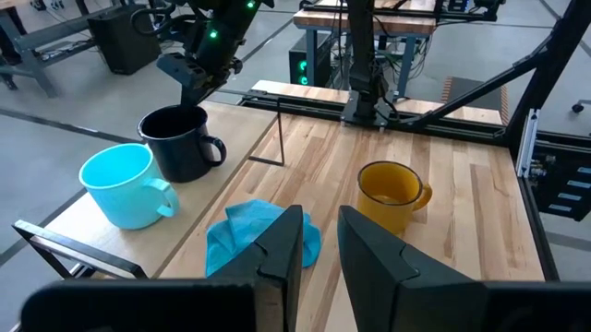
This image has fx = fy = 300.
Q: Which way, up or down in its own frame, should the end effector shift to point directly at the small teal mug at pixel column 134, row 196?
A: The gripper should go down.
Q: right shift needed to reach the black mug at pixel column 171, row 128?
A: Nope.
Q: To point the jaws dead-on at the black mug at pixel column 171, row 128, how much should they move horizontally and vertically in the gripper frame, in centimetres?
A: Go 21.2 centimeters left and 4.7 centimeters down.
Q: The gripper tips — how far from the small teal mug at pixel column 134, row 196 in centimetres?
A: That's about 32.6 centimeters.
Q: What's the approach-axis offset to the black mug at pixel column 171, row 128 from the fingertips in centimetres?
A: The black mug at pixel column 171, row 128 is 37.0 centimeters ahead.
